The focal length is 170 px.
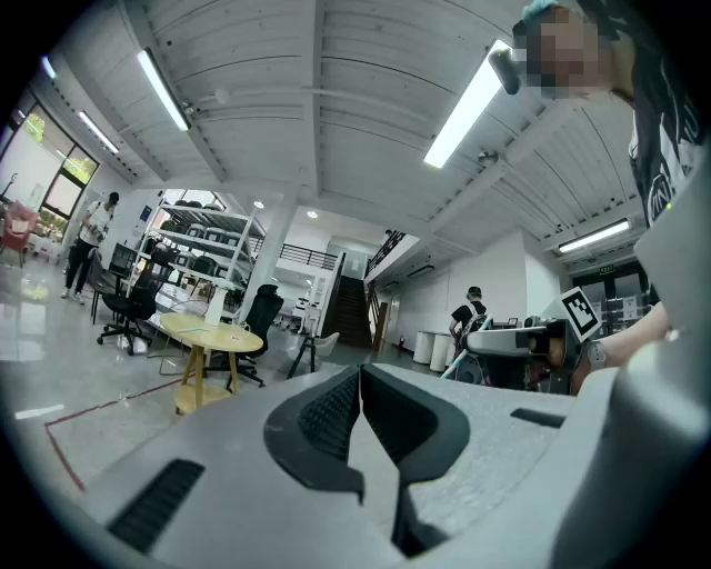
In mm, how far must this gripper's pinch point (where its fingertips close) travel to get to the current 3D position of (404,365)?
3654

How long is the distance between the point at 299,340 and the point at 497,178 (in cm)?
443.9

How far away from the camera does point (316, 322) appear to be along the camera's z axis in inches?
173.32

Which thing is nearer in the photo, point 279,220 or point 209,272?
point 209,272

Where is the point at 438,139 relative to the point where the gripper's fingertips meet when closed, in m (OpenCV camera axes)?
(0.706, -1.308, 1.005)

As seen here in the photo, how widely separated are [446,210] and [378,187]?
1120 millimetres

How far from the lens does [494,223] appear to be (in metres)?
2.305

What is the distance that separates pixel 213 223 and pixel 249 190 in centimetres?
85.5

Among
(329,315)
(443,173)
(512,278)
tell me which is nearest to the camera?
(443,173)

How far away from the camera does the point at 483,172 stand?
1505mm

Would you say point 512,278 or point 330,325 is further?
point 330,325

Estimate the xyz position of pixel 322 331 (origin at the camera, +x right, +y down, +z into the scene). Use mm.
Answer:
(-853, 1239, 4117)

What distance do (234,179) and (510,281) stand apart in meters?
5.235

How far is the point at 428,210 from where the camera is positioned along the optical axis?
2552 mm

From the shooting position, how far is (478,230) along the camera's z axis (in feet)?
8.572

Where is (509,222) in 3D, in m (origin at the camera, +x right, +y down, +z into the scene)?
(2.544, -1.003, 2.135)

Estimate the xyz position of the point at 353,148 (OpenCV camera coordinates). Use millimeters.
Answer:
(-32, -1667, 1753)

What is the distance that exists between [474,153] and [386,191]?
134.9 cm

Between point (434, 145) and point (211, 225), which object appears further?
point (211, 225)

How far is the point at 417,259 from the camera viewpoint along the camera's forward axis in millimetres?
4432

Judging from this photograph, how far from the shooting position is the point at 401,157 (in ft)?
5.682

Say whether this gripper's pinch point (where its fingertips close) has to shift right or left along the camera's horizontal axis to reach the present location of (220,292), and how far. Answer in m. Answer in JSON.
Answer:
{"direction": "left", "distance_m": 0.868}

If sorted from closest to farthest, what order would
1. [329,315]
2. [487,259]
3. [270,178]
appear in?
[270,178] → [487,259] → [329,315]

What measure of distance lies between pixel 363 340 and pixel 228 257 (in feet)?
12.615

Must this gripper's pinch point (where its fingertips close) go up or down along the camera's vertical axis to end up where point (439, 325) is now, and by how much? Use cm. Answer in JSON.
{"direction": "down", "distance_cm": 98.6}

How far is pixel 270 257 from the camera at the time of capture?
7.429 ft

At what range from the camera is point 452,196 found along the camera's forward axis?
208.7 cm
